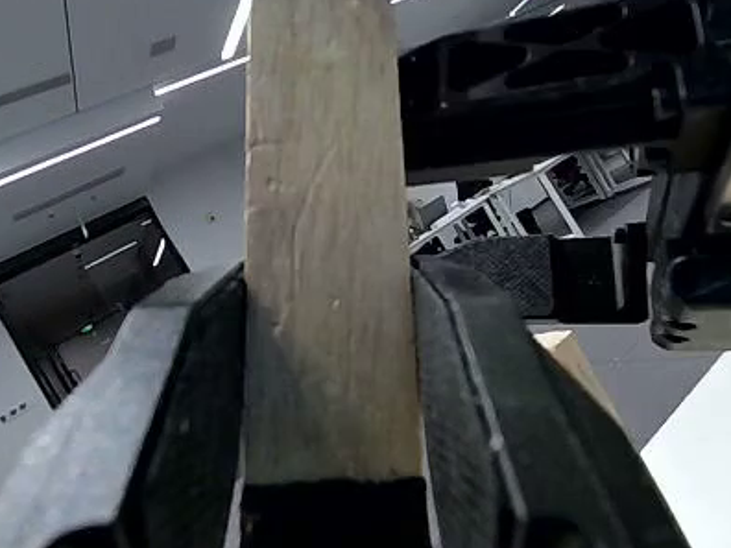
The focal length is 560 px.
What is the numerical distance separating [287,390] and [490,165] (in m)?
0.068

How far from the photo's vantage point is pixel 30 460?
0.184 feet

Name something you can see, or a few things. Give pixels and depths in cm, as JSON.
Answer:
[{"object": "bar", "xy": [320, 72], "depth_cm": 9.7}]

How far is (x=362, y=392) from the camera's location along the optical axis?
0.275 ft

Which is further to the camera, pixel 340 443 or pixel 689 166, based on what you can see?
pixel 689 166

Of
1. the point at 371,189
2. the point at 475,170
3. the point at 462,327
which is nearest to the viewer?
the point at 462,327

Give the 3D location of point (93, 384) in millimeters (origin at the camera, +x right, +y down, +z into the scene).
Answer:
(-30, 12, 62)

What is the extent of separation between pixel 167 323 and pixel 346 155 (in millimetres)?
42

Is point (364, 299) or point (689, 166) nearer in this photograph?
point (364, 299)

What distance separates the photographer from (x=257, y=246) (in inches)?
3.53

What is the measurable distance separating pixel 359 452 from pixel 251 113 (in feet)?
0.189

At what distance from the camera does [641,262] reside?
15.7 cm

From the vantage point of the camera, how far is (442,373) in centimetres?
7.3

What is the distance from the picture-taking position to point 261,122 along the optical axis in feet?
0.310

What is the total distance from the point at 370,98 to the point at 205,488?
6.7 cm

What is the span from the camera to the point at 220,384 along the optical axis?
77 mm

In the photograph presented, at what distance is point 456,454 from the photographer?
6.6cm

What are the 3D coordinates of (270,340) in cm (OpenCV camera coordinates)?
(-1.5, 1.0, 8.5)
